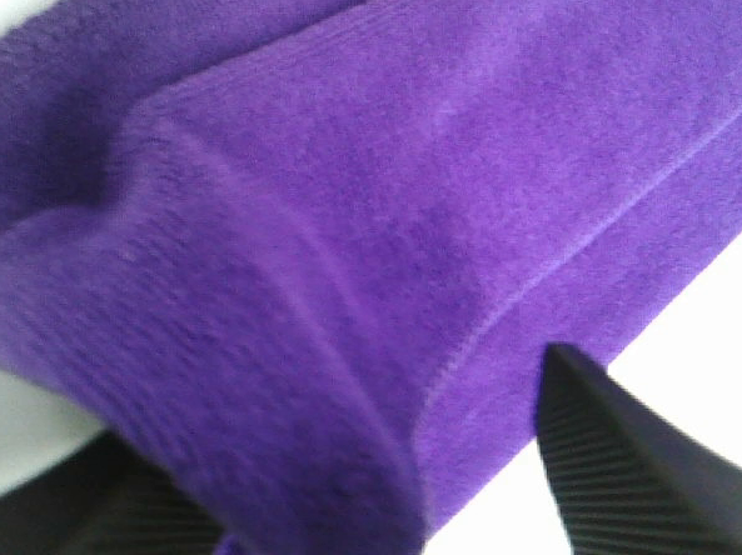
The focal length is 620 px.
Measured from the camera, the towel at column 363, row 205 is 12.0 centimetres away.
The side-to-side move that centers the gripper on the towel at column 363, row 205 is 0.4 centimetres to the left.
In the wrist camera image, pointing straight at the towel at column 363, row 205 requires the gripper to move up.
